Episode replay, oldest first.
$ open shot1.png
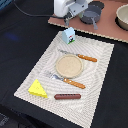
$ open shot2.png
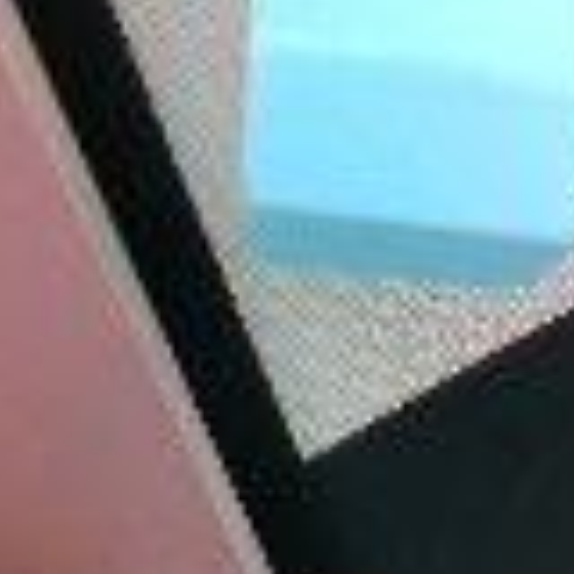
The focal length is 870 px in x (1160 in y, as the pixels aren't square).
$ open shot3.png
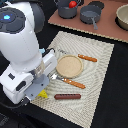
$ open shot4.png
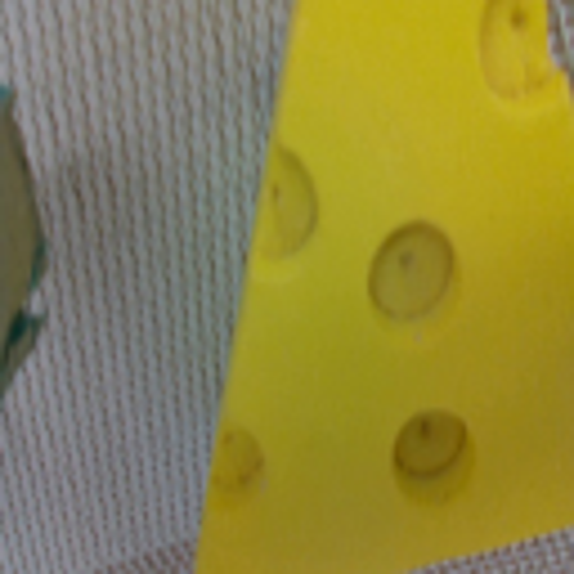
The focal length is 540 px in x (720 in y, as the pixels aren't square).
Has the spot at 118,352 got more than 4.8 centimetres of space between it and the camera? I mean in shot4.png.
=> Yes
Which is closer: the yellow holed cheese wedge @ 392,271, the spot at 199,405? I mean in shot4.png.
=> The yellow holed cheese wedge @ 392,271
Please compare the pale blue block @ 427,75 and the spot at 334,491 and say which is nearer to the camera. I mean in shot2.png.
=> The pale blue block @ 427,75
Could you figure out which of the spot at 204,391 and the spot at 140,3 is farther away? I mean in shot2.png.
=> The spot at 204,391
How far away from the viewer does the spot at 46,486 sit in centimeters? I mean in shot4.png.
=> Approx. 9.2 centimetres
